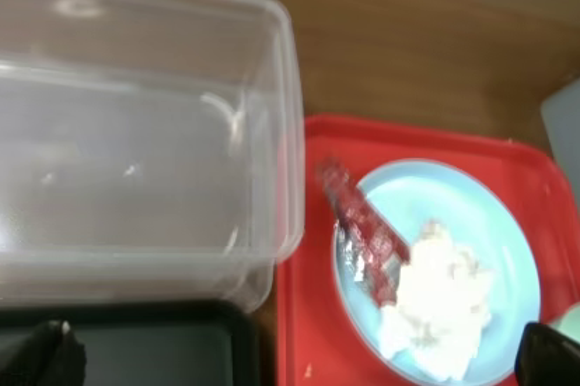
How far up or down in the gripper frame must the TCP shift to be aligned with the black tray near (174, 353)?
down by 16.0 cm
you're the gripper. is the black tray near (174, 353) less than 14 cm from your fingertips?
no
